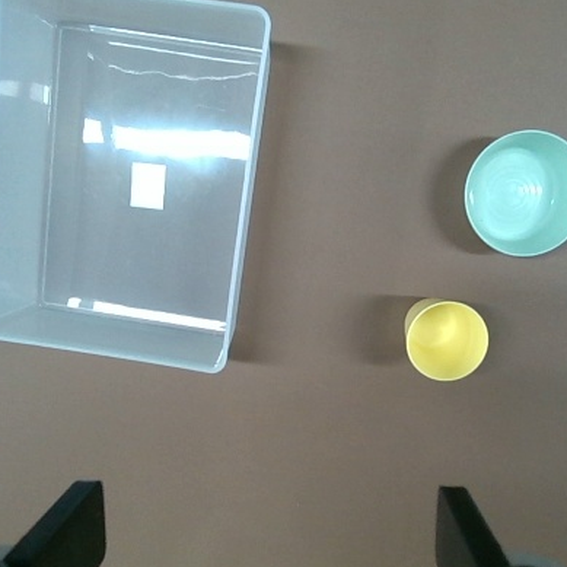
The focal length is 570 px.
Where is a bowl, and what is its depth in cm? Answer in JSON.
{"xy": [528, 188], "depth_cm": 58.2}
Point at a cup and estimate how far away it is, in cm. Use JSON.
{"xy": [446, 334], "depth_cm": 60.3}
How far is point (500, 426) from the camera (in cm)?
62.8
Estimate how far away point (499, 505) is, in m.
0.644
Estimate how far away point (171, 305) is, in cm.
61.5
